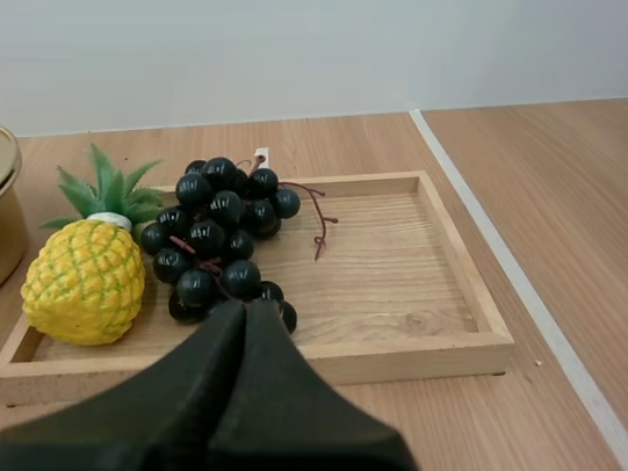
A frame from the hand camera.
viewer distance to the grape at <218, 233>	25.1 centimeters
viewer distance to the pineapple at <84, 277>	22.0 centimeters
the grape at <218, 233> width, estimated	2.1 centimeters
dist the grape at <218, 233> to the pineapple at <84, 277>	7.1 centimeters
